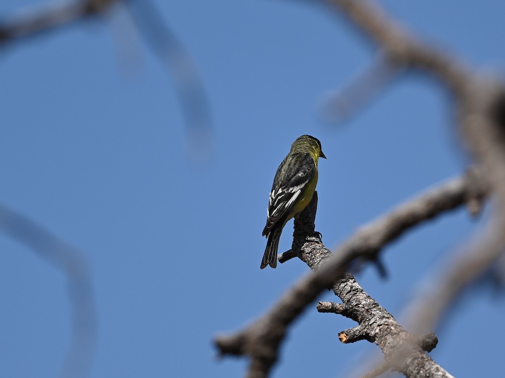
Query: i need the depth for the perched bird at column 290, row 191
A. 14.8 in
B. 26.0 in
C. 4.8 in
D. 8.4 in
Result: B
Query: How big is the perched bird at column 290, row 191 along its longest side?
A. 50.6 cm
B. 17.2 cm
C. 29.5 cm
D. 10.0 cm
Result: D
